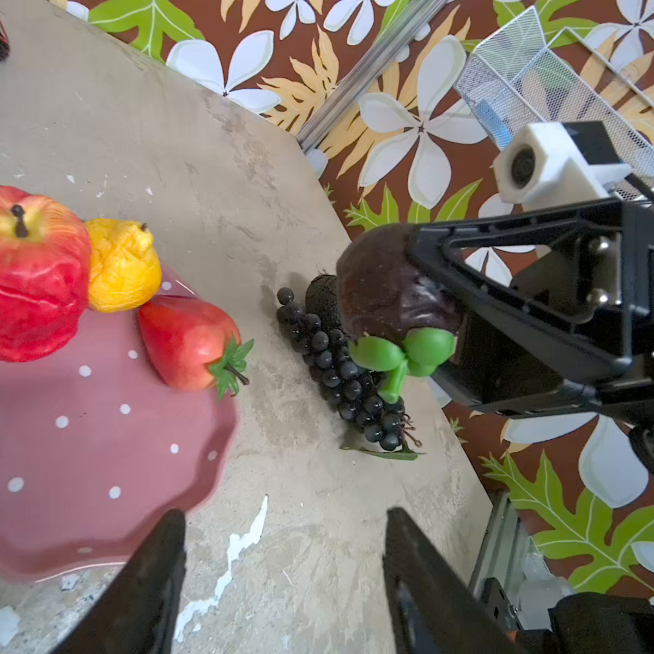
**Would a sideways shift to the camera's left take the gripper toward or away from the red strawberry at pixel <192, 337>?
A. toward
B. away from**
A

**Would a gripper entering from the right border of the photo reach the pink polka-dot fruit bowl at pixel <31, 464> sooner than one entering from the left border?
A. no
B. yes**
A

